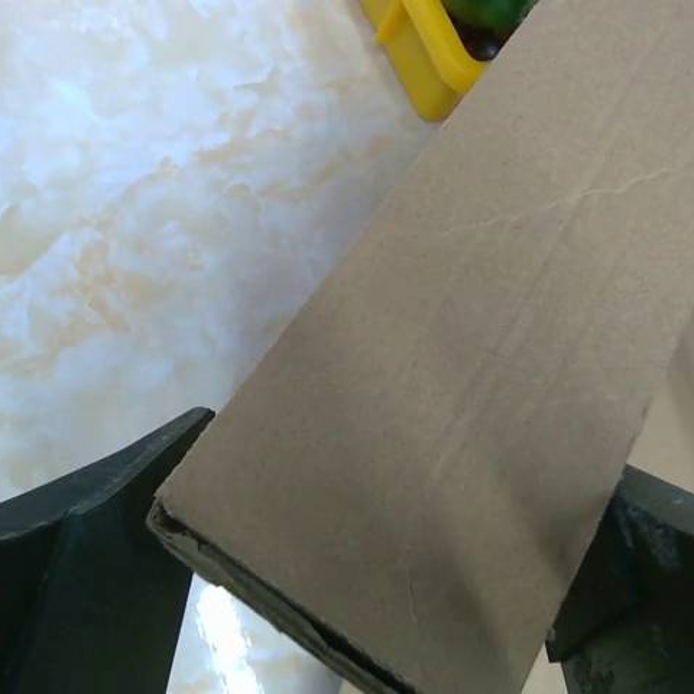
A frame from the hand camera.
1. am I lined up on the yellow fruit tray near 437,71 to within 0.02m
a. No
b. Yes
a
